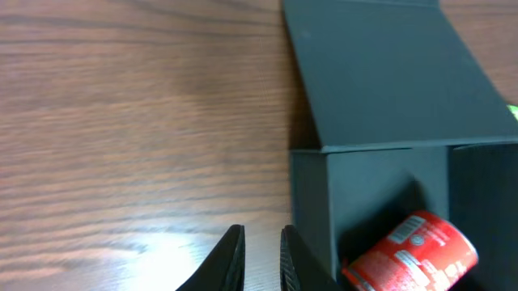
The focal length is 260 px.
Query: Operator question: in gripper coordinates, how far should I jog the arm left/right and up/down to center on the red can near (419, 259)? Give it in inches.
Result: Shift 5.6 in right and 4.8 in down.
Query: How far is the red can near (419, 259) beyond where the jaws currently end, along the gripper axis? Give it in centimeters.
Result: 9.4 cm more.
